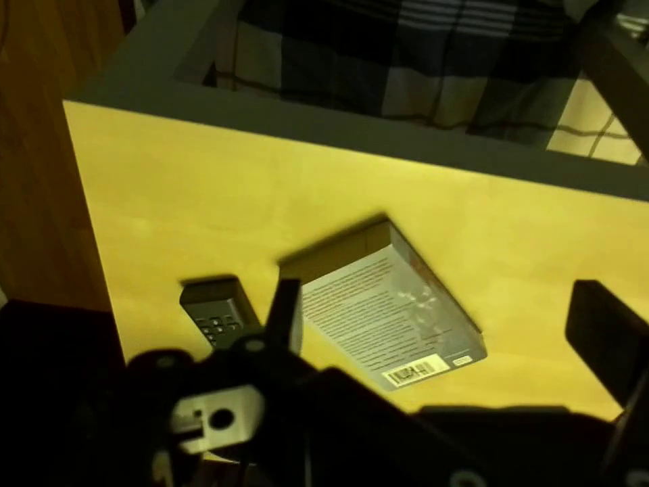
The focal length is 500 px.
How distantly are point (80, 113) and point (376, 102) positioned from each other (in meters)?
0.446

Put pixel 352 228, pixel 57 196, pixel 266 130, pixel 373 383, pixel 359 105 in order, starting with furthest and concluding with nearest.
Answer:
pixel 57 196
pixel 359 105
pixel 373 383
pixel 352 228
pixel 266 130

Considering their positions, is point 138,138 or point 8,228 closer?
point 138,138

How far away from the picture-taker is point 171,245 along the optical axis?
1.317 feet

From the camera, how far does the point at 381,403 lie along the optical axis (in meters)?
0.089

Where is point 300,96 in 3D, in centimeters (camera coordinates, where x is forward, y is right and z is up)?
(68.7, -3.3, 20.3)

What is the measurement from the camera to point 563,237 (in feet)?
1.148

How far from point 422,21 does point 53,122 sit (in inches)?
52.75

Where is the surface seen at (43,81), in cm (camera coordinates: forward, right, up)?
(144.5, -80.2, 46.3)

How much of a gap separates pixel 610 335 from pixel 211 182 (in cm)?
27.2

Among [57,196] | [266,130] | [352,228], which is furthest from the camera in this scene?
[57,196]

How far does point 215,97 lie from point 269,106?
3.5cm

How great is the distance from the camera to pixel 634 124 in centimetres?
49.5

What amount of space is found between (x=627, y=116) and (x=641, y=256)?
229 mm

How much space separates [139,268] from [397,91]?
0.413 m

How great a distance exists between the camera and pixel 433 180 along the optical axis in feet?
1.067

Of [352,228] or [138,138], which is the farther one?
[352,228]

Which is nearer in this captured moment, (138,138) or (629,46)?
(138,138)

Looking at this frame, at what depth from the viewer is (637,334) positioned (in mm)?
123

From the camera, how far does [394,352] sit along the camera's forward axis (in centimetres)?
43.9

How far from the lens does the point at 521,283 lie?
39.1cm

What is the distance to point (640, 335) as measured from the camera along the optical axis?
123 mm

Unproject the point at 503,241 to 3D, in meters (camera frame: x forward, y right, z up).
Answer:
(0.360, 0.131, 0.001)
